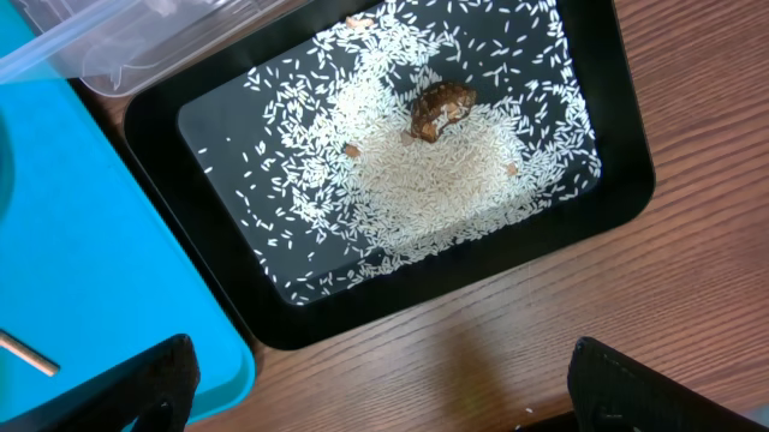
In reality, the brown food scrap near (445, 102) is 1.0 in wide.
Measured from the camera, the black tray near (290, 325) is 11.3 in away.
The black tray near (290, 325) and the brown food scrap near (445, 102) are 7.5 in apart.
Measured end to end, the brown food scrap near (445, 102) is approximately 1.7 in.
